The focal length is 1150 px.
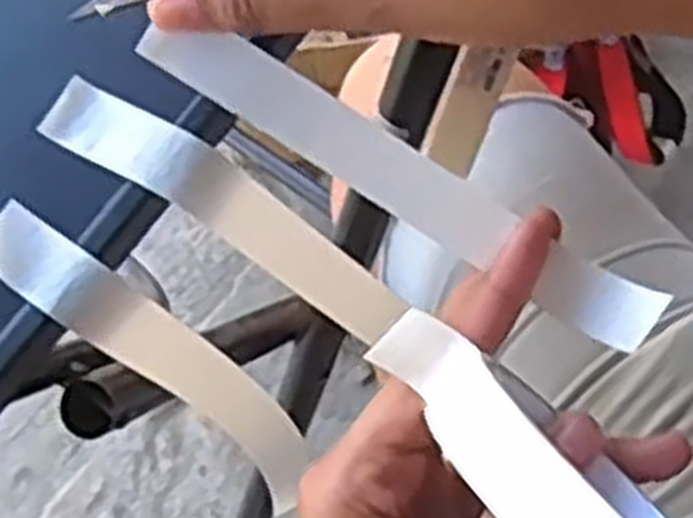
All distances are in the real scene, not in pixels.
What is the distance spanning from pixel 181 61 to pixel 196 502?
728 mm

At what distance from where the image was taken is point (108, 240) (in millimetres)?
307

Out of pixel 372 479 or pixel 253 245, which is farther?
pixel 253 245

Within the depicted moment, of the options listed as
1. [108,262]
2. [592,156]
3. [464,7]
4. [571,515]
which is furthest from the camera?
[592,156]

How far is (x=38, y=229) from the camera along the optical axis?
1.003 feet

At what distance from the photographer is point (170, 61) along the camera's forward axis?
30.8 centimetres

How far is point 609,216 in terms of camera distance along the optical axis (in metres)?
0.59

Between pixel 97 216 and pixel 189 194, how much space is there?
24 mm

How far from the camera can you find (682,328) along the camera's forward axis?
52.2 centimetres

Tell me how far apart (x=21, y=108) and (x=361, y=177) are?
9.3 cm

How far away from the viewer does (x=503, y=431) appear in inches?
9.72

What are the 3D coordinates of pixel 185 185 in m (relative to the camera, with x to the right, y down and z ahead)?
(-0.043, -0.020, 0.310)

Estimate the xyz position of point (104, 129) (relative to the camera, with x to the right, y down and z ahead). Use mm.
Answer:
(-65, -35, 314)

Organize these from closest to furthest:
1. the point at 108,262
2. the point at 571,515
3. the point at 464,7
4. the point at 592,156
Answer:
the point at 571,515, the point at 464,7, the point at 108,262, the point at 592,156

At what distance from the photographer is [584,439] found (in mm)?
308

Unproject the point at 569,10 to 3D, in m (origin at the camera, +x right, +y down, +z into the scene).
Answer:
(0.055, -0.061, 0.281)

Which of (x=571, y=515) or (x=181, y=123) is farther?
(x=181, y=123)

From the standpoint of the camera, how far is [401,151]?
313 millimetres

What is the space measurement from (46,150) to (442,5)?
114 millimetres

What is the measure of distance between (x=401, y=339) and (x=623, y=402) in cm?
25.7

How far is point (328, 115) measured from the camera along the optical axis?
0.31 metres

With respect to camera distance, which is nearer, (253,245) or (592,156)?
(253,245)

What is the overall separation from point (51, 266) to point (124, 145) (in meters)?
0.04
